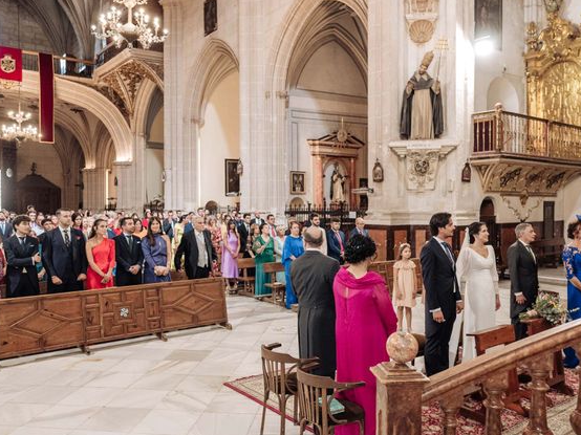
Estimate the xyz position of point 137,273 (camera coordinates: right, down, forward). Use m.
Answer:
(-2.14, 0.78, 7.07)

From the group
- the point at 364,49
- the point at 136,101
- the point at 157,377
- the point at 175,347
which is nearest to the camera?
the point at 157,377

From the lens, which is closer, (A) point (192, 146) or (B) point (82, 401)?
(B) point (82, 401)

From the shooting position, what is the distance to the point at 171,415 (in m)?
4.26

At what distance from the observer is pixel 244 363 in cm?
567

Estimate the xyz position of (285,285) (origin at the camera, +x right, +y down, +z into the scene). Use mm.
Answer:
(-82, 1175, 8720)

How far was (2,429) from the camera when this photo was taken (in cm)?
402

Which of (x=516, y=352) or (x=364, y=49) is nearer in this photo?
(x=516, y=352)

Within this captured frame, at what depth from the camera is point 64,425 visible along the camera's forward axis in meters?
4.09

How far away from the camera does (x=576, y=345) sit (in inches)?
88.0

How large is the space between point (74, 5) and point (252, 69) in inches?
501

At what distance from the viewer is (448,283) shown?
4.54 meters

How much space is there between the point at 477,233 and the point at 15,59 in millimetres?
18758

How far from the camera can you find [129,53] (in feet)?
61.5

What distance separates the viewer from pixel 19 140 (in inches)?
797

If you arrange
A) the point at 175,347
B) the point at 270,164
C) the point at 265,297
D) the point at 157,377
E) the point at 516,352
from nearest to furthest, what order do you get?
1. the point at 516,352
2. the point at 157,377
3. the point at 175,347
4. the point at 265,297
5. the point at 270,164

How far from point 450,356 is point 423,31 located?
320 inches

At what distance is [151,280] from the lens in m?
7.23

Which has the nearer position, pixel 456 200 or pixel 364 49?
pixel 456 200

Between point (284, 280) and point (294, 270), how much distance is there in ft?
17.7

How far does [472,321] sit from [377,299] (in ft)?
6.97

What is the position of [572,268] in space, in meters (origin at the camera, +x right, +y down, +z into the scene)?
(2.89, 0.53, 5.20)

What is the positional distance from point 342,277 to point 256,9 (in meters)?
13.8
